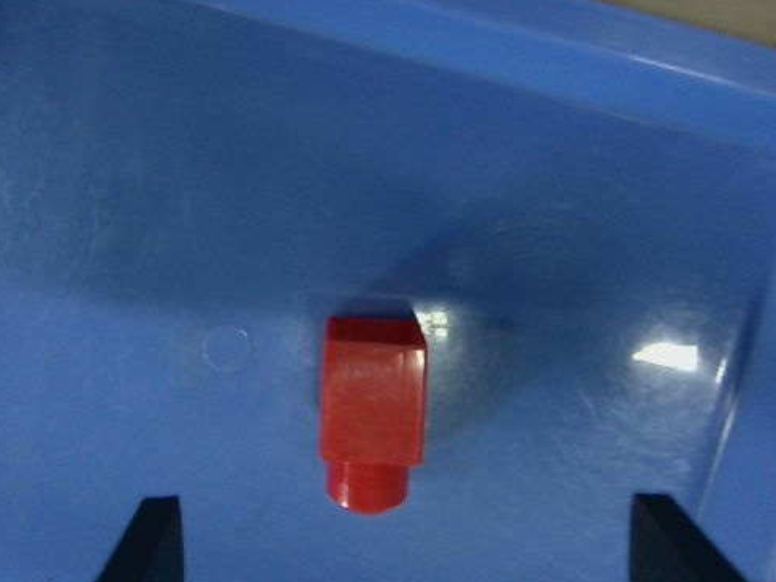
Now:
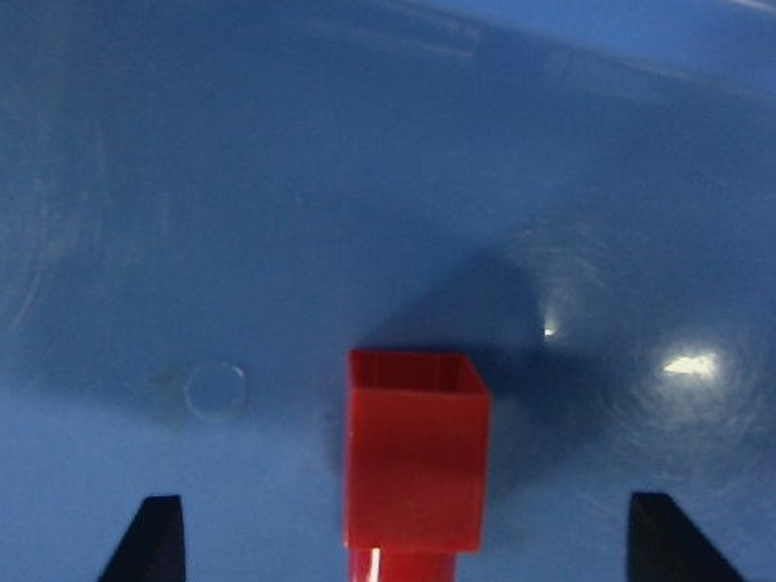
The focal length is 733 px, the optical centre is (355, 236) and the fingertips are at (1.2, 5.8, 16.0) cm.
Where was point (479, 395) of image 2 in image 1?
[424, 347]
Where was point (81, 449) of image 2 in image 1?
[123, 391]
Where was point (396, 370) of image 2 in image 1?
[365, 332]
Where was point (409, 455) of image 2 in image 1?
[369, 391]
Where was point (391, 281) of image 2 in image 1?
[363, 262]
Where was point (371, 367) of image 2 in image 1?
[345, 330]
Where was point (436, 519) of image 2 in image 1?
[389, 439]
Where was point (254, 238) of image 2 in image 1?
[255, 230]
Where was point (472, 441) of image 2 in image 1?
[417, 381]
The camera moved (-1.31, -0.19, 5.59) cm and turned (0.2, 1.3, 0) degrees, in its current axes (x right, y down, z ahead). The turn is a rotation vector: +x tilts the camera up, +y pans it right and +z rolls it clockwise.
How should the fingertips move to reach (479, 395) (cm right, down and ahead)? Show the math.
Match in image 1: (424, 347)
Lens distortion: small
With the camera's turn undone = (424, 347) rotated by (-0.2, -1.3, 0) degrees = (407, 349)
Parallax in x = 407 - 479 = -72 px
Pixels from centre = 407 - 355 = 52 px
Depth = (focal length · move right - pixels from centre · move ahead) / parallax = (733 · (-1.31) - 52 · 5.59) / (-72) = (-960.23 - 290.68) / (-72) = -1250.91 / (-72) = 17.4 cm
Right of the camera = (x - centre x) · depth / focal length = (479 - 355) · 17.4 / 733 = 2.9 cm
Down from the camera = (y - centre y) · depth / focal length = (395 - 236) · 17.4 / 733 = 3.8 cm
Offset = (right, down, depth) - fingertips = (2.9, 3.8, 17.4) - (1.2, 5.8, 16.0) = (1.7, -2.0, 1.4) cm
Would the fingertips close on that exact spot? no
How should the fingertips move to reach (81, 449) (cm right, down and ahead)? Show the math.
Match in image 1: (123, 391)
Lens distortion: small
With the camera's turn undone = (123, 391) rotated by (-0.2, -1.3, 0) degrees = (104, 395)
Parallax in y = 395 - 449 = -54 px
Pixels from centre = 395 - 236 = 159 px
Depth = (focal length · move down - pixels from centre · move ahead) / parallax = (733 · (-0.19) - 159 · 5.59) / (-54) = (-139.27 - 888.81) / (-54) = -1028.08 / (-54) = 19.0 cm
Right of the camera = (x - centre x) · depth / focal length = (81 - 355) · 19.0 / 733 = -7.1 cm
Down from the camera = (y - centre y) · depth / focal length = (449 - 236) · 19.0 / 733 = 5.5 cm
Offset = (right, down, depth) - fingertips = (-7.1, 5.5, 19.0) - (1.2, 5.8, 16.0) = (-8.3, -0.3, 3.0) cm
Would the fingertips close on that exact spot? no
